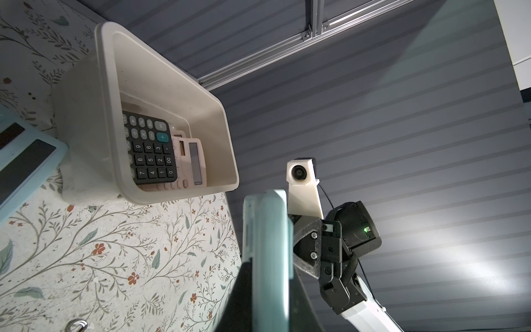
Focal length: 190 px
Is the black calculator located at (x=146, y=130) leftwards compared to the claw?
Yes
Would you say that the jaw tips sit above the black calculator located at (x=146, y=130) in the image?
No
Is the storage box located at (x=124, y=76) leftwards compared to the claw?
Yes
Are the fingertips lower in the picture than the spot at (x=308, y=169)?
Yes
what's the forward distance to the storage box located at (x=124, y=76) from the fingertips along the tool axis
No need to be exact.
Approx. 11 inches
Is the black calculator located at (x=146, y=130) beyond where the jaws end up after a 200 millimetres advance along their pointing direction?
Yes
